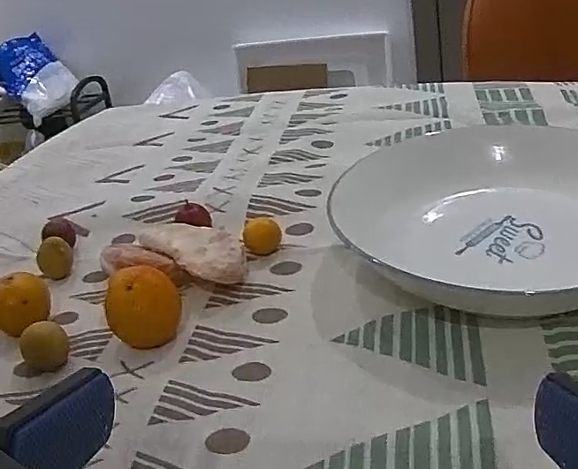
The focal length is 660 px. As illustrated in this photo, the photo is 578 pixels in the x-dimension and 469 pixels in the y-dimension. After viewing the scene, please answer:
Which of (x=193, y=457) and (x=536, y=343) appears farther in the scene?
(x=536, y=343)

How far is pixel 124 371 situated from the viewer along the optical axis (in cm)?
33.0

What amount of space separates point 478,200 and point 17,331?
304 mm

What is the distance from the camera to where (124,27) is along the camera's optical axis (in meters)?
2.048

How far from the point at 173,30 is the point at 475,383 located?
1924 millimetres

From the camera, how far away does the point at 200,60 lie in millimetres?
2042

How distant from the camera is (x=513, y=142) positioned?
439 mm

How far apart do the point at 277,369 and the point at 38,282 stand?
16.2cm

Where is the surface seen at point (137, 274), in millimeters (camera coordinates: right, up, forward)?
(-81, -21, 345)

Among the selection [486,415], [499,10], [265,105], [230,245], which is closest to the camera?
[486,415]

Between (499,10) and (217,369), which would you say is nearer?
(217,369)

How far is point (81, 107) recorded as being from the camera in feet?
6.765

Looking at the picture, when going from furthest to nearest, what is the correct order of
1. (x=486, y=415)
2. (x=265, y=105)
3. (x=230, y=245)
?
(x=265, y=105) → (x=230, y=245) → (x=486, y=415)

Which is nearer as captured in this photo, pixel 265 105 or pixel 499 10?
pixel 265 105

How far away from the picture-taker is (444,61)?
6.103ft

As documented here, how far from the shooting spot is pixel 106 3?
202.3cm

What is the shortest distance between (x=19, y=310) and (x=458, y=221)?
274 millimetres

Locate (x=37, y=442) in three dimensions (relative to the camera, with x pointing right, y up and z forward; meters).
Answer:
(-0.043, -0.035, 0.102)

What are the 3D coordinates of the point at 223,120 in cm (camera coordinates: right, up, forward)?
(-6.8, 11.7, 67.0)

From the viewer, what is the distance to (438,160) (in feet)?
1.450

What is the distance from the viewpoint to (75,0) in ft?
6.687

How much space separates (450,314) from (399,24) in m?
1.659

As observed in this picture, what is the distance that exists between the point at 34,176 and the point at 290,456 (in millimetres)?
459
